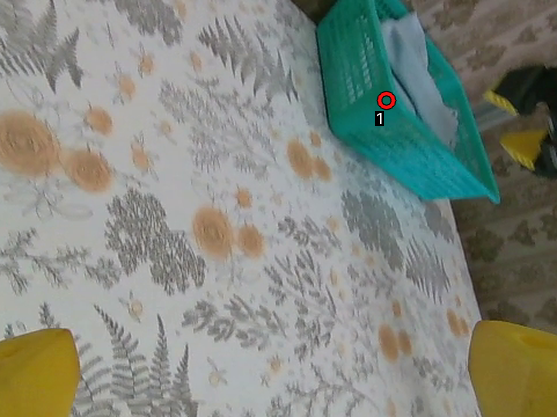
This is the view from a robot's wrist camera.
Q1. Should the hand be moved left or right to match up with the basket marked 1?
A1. Right.

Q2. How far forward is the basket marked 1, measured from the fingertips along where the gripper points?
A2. 0.411 meters.

